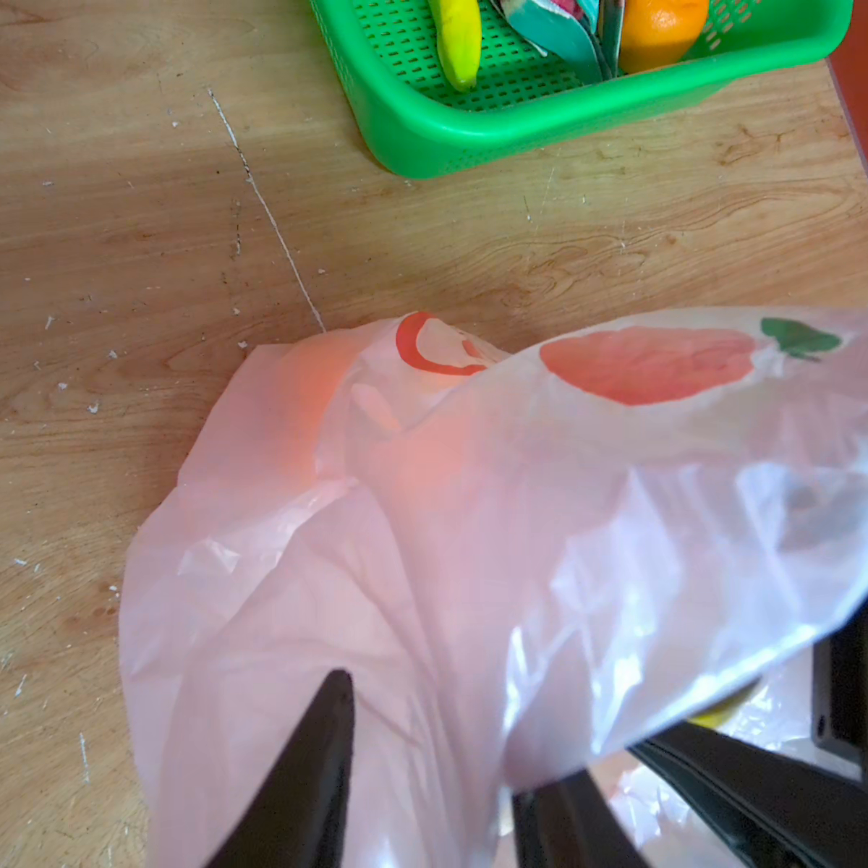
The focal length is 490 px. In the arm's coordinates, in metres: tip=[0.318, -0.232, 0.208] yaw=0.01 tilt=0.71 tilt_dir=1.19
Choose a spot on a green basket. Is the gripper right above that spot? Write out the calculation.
Green basket: at (432, 131)
Going straight down, the gripper lands at: (421, 696)
Error right in the image ≈ 0.036 m
Error up in the image ≈ 0.195 m
Image right, in the arm's axes = (cos(yaw), sin(yaw)) = (cos(0.01), sin(0.01)) = (1.000, 0.010)
Image up, in the arm's axes = (-sin(yaw), cos(yaw)) = (-0.010, 1.000)
Move = error right × image right + error up × image up = 0.036 × (1.000, 0.010) + 0.195 × (-0.010, 1.000) = (0.034, 0.195) m
Target = tip + move = (0.318, -0.232) + (0.034, 0.195) = (0.352, -0.037) m
Length of the move = √(0.034² + 0.195²) = 0.198 m
Lined up (within 0.02 m)? 0.198 ≥ 0.02, so no
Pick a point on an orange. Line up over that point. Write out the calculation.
Orange: at (654, 52)
Going straight down, the gripper lands at: (421, 696)
Error right in the image ≈ 0.224 m
Error up in the image ≈ 0.340 m
Image right, in the arm's axes = (cos(yaw), sin(yaw)) = (cos(0.01), sin(0.01)) = (1.000, 0.010)
Image up, in the arm's axes = (-sin(yaw), cos(yaw)) = (-0.010, 1.000)
Move = error right × image right + error up × image up = 0.224 × (1.000, 0.010) + 0.340 × (-0.010, 1.000) = (0.221, 0.342) m
Target = tip + move = (0.318, -0.232) + (0.221, 0.342) = (0.539, 0.110) m
Length of the move = √(0.221² + 0.342²) = 0.407 m
Lined up before moving (within 0.02 m)? 0.407 ≥ 0.02, so no
